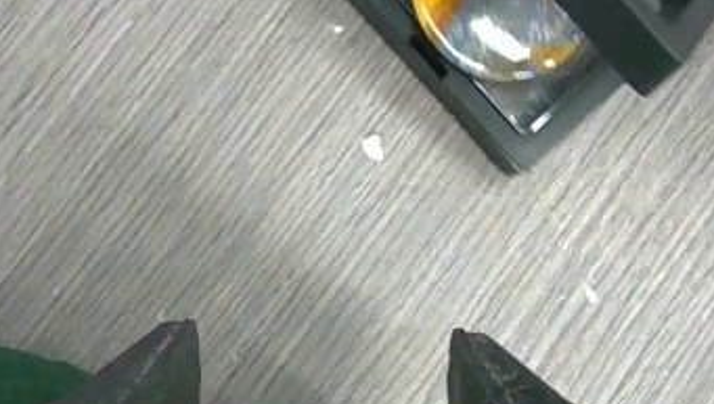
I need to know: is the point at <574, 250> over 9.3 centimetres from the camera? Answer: Yes
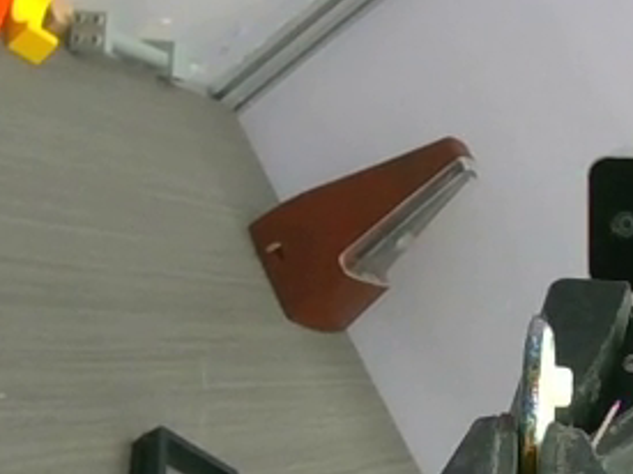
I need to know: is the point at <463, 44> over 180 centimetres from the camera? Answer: No
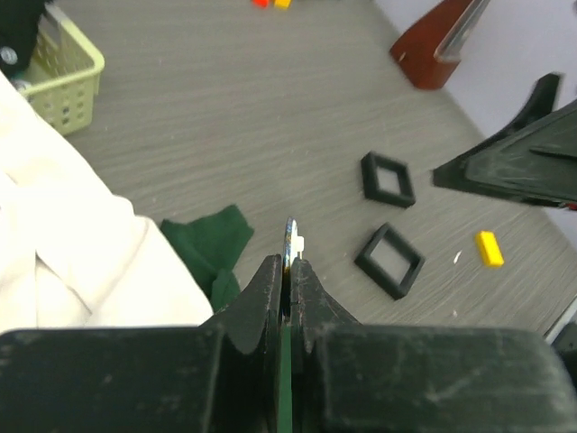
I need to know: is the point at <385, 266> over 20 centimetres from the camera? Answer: Yes
